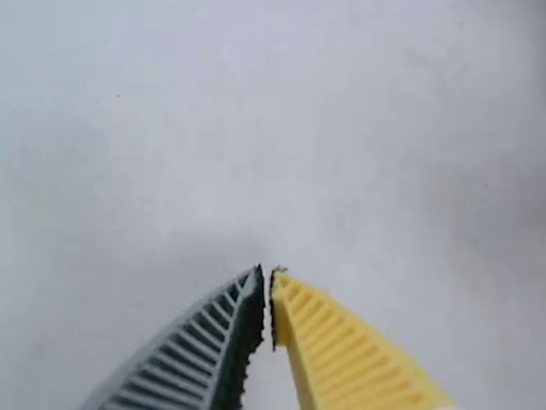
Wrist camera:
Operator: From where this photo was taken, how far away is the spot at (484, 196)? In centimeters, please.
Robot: 16.5 centimetres
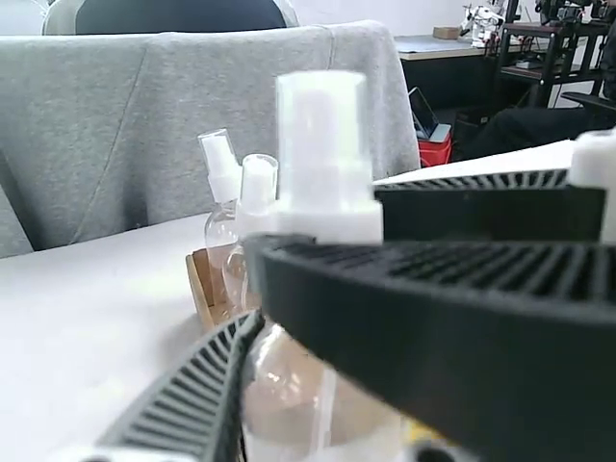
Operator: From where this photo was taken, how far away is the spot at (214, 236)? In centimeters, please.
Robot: 29.9 centimetres
